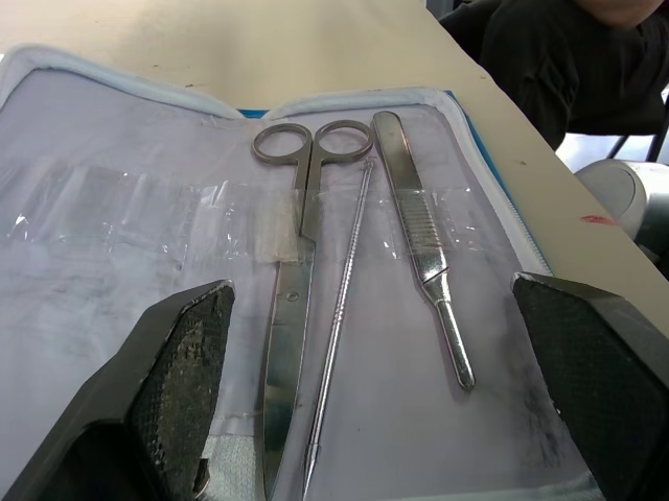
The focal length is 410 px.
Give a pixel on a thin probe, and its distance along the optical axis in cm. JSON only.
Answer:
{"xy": [340, 324], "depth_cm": 10.1}

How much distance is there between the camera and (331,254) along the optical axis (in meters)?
0.12

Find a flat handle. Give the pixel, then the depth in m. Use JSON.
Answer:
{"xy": [419, 252], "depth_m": 0.116}

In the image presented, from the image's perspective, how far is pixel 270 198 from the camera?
133 millimetres

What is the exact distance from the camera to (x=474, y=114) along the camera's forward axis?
0.580 feet

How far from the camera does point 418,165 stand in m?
0.15

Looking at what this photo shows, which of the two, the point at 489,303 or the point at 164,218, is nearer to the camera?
the point at 489,303

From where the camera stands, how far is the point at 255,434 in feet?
0.27

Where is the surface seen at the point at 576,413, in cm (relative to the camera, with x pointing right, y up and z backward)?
(4.4, -3.0, -7.5)

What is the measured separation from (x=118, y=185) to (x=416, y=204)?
0.10m

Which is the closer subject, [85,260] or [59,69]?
[85,260]

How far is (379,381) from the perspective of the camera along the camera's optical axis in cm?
9.0

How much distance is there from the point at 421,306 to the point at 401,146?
72 mm

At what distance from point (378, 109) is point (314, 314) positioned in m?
0.11

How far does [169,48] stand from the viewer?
0.25 metres

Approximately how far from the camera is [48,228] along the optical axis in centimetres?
11.4

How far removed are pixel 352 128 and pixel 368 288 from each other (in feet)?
0.26

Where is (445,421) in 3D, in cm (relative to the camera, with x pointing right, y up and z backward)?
(2.2, -3.5, -8.4)

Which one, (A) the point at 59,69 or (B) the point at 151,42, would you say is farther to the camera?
(B) the point at 151,42
